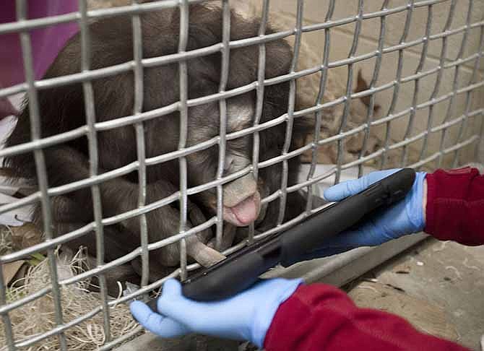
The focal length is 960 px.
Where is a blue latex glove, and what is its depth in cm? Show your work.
Pixel: (216, 314)
Edge pixels: (136, 318), (291, 294)
Size in the image = sqrt((291 - 136)^2 + (318 - 294)^2) = 157 px
True size: about 17.0 cm
Distance = focal length * true size / size in the image = 960 * 17.0 / 157 = 103.9 cm
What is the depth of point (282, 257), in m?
1.092
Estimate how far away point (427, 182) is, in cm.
127.7
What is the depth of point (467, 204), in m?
1.229
